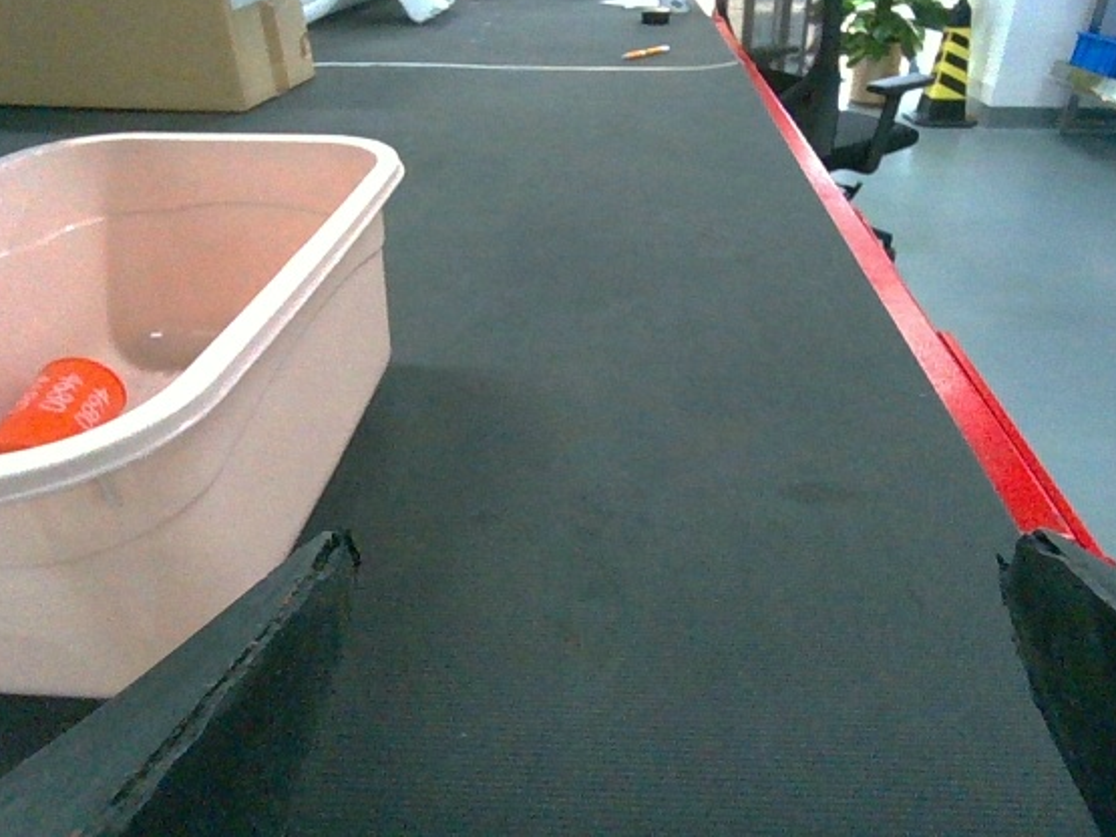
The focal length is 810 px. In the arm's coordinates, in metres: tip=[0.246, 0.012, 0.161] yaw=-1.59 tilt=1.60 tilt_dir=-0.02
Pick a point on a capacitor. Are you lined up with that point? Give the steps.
Capacitor: at (57, 405)
Where the gripper would land if lowered vertically: below the picture
Error right in the picture ~ -0.298 m
Error up in the picture ~ 0.283 m
Picture right, in the arm's axes = (cos(yaw), sin(yaw)) = (cos(-1.59), sin(-1.59)) = (-0.019, -1.000)
Picture up, in the arm's axes = (-sin(yaw), cos(yaw)) = (1.000, -0.019)
Move = error right * picture right + error up * picture up = -0.298 * (-0.019, -1.000) + 0.283 * (1.000, -0.019) = (0.289, 0.293) m
Target = tip + move = (0.246, 0.012) + (0.289, 0.293) = (0.535, 0.305) m
Distance to move = sqrt(0.289**2 + 0.293**2) = 0.412 m
Lined up (within 0.02 m)? 0.412 >= 0.02, so no
